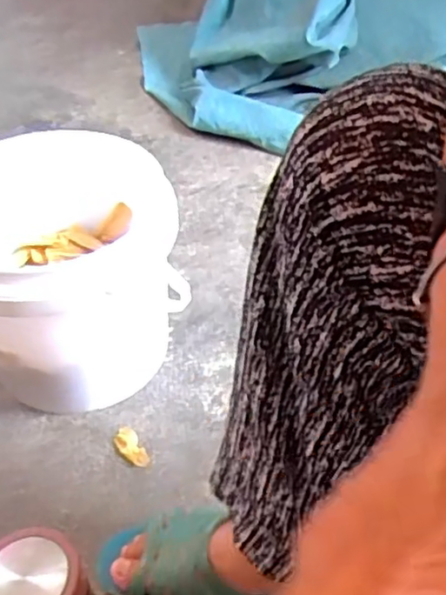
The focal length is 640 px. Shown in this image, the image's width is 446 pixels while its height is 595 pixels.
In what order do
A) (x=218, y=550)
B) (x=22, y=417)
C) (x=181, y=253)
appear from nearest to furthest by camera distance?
(x=218, y=550) < (x=22, y=417) < (x=181, y=253)

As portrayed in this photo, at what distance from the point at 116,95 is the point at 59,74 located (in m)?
0.139

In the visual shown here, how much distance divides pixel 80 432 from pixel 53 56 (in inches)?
36.13

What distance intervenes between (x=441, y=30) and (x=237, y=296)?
0.787 m

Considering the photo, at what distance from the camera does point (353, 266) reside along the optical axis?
1.084 ft

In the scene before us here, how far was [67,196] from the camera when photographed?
2.490ft

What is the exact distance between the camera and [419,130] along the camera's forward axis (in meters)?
0.299

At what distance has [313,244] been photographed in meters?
0.339

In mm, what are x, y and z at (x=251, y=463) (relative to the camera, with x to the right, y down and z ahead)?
(22, 123, 478)

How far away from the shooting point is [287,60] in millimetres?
1079

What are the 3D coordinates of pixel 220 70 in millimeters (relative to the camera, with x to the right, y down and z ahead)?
(-4, -415, 1158)

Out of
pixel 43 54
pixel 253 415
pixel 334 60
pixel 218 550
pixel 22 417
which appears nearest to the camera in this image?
pixel 253 415

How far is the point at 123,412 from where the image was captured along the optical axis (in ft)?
2.372

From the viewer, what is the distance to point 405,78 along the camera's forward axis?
309 millimetres

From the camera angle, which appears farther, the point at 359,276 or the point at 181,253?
the point at 181,253

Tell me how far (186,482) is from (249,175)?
57.6cm

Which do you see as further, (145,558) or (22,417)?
(22,417)

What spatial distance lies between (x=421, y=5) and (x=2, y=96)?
858mm

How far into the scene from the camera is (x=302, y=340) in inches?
14.98

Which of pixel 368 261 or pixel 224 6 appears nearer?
pixel 368 261

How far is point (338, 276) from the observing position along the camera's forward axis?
0.338m

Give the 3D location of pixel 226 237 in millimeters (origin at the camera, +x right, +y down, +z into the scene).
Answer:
(6, -88, 945)

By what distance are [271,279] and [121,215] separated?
43.0 cm
